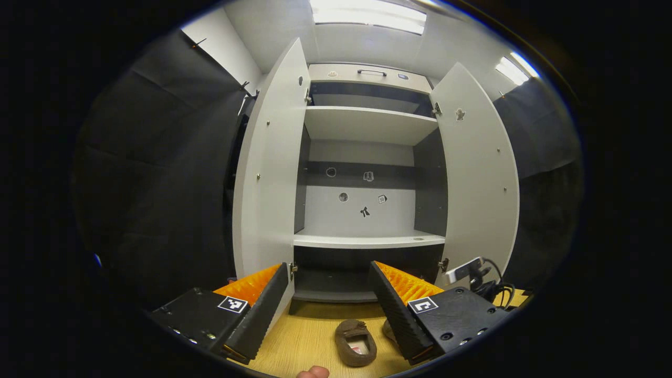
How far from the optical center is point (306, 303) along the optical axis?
1.590 feet

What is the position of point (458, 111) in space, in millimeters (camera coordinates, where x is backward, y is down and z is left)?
(-333, -259, -358)

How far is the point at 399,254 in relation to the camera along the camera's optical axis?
653 mm

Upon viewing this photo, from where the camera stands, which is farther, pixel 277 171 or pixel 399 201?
pixel 399 201

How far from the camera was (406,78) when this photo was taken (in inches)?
19.20

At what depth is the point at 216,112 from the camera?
0.679m

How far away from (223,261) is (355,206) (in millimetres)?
838

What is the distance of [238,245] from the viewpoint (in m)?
0.171

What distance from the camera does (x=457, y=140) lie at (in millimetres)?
369

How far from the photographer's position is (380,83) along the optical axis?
49.0cm

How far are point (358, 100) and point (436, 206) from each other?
0.576 m

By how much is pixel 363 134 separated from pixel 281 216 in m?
0.520

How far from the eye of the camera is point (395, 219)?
0.732 metres

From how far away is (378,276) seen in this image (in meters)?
0.118

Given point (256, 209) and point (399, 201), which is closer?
point (256, 209)

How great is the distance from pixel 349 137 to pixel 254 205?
59.7cm

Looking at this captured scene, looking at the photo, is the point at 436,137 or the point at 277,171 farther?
the point at 436,137

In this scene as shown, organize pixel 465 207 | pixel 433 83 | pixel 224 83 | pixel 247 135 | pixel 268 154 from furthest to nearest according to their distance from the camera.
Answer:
1. pixel 224 83
2. pixel 433 83
3. pixel 465 207
4. pixel 268 154
5. pixel 247 135

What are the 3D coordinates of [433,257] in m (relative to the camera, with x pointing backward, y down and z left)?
(-0.459, 0.260, -0.339)

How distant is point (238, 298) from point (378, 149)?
0.775 m

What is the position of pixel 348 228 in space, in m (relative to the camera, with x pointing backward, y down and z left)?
(-0.734, 0.194, -0.063)

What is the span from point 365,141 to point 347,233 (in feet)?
1.592

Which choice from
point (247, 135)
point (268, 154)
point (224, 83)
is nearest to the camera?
point (247, 135)
